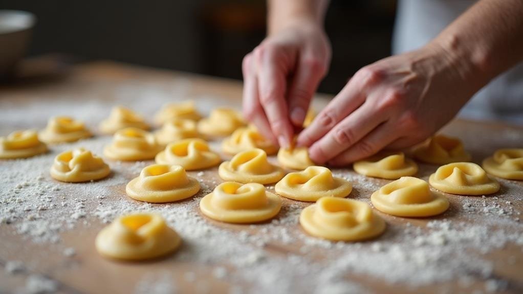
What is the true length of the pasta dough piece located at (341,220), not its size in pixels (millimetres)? about 54 millimetres
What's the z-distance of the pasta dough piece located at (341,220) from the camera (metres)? about 0.513 metres
